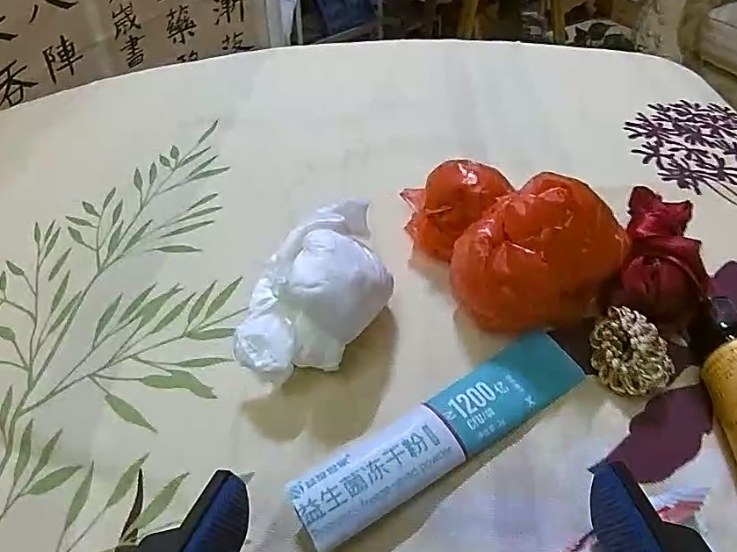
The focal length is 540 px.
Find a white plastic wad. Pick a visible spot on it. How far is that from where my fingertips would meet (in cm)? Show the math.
Where the fingertips would meet: pixel (416, 478), depth: about 13.1 cm
White plastic wad: pixel (320, 303), depth: about 14.7 cm
Ahead = object depth - fingertip depth = 14.7 - 13.1 = 1.6 cm
Right of the fingertips: about -2.7 cm
Down from the fingertips: about -4.4 cm
Distance = sqrt(ahead^2 + right^2 + down^2) = sqrt(1.6^2 + (-2.7)^2 + (-4.4)^2) = 5.4 cm
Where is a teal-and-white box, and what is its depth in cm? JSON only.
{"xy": [434, 443], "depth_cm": 13.8}
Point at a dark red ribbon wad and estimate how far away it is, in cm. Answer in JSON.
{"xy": [662, 263], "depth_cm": 16.0}
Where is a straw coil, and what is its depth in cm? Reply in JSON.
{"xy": [632, 351], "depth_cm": 15.5}
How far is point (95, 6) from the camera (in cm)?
62.6
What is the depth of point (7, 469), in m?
0.139
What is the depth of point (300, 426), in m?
0.154
